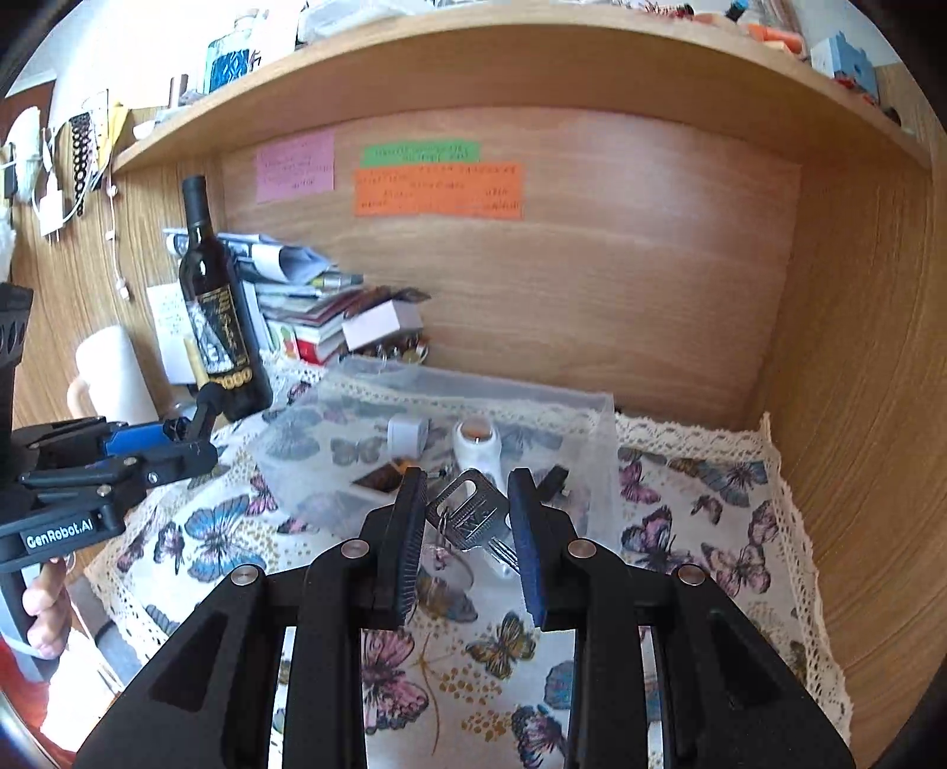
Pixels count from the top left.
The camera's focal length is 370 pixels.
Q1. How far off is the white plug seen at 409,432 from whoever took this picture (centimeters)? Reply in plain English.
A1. Measured from the camera, the white plug seen at 409,432 is 32.1 cm away.

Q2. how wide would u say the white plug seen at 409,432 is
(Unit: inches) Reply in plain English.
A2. Measured across, the white plug seen at 409,432 comes to 1.4 in.

